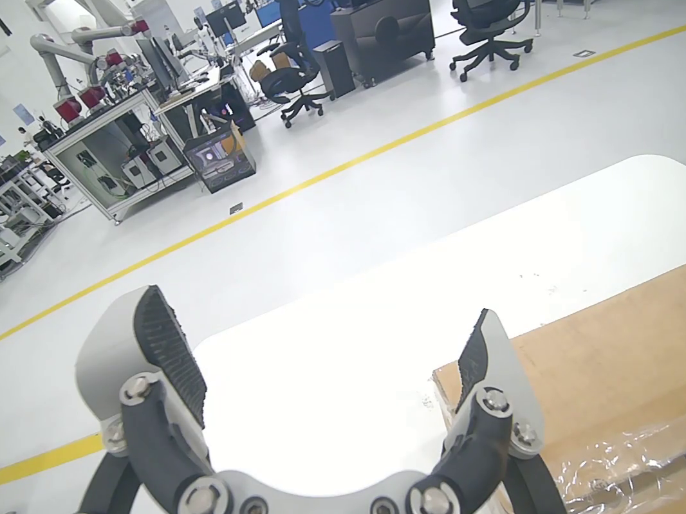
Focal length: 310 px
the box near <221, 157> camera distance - 2.61m.
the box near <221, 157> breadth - 0.50m.
